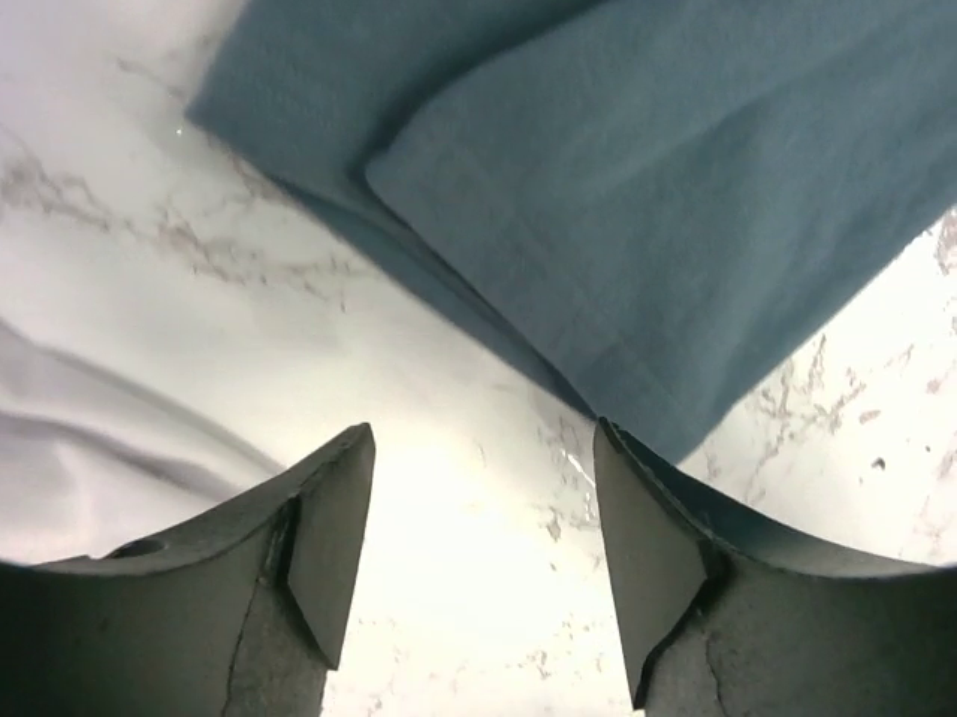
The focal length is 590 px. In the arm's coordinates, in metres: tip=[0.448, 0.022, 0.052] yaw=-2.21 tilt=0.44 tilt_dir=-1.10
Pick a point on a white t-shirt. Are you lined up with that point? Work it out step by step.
White t-shirt: at (90, 448)
Where the gripper would land: (456, 363)
Offset right in the picture ≈ -0.100 m
Offset up in the picture ≈ -0.005 m
Picture right, in the arm's axes = (cos(yaw), sin(yaw)) = (cos(-2.21), sin(-2.21)) = (-0.597, -0.803)
Picture up, in the arm's axes = (-sin(yaw), cos(yaw)) = (0.803, -0.597)
Move = offset right * picture right + offset up * picture up = -0.100 * (-0.597, -0.803) + (-0.005) * (0.803, -0.597) = (0.056, 0.083) m
New position = tip + move = (0.448, 0.022) + (0.056, 0.083) = (0.504, 0.105) m
Distance to move = sqrt(0.056^2 + 0.083^2) = 0.100 m
Lined up (within 0.02 m)? 0.100 >= 0.02, so no
